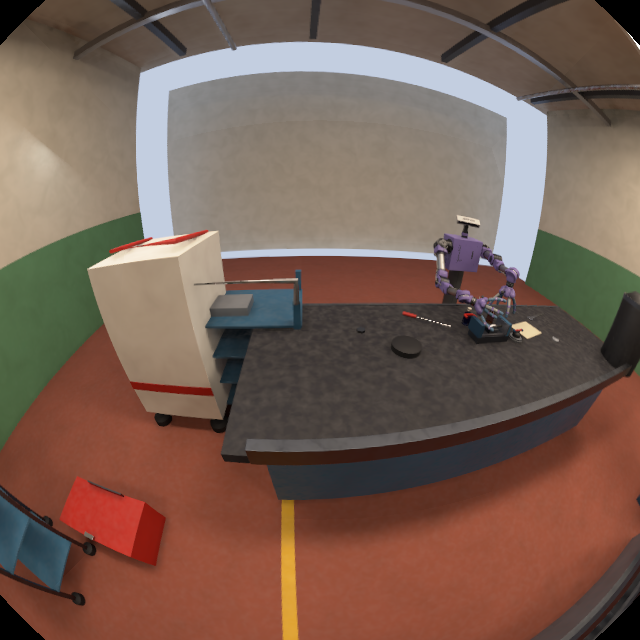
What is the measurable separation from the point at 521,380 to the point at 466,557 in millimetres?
1186

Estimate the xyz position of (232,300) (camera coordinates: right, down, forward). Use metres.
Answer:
(-0.614, -0.137, 1.707)

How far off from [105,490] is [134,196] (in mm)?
5156

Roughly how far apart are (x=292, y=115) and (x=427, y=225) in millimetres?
4934

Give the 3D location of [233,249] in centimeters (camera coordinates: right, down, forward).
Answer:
(-248.2, -202.3, 681.6)

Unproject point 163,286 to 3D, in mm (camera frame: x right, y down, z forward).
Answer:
(-851, -182, 1194)

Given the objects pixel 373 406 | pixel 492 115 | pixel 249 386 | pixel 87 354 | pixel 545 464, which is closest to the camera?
pixel 373 406

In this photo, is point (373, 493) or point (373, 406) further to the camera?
point (373, 493)

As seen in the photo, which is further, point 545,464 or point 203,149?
point 203,149

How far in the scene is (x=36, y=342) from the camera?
5.720 feet

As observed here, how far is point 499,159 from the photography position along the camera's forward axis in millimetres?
5584

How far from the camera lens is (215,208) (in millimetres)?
6174

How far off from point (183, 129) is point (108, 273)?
671.8 cm

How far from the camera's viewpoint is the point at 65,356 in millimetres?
2283

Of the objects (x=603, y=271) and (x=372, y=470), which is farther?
(x=603, y=271)

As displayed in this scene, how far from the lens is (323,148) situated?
5.589 meters

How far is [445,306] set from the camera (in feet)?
6.238

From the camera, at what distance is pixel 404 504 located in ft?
4.344

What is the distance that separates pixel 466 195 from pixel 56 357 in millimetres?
10102

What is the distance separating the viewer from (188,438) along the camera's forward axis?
173.1cm

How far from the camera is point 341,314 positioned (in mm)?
1743

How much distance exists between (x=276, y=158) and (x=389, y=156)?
3033 mm

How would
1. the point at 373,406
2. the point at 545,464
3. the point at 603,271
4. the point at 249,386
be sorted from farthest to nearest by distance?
the point at 603,271 → the point at 545,464 → the point at 249,386 → the point at 373,406
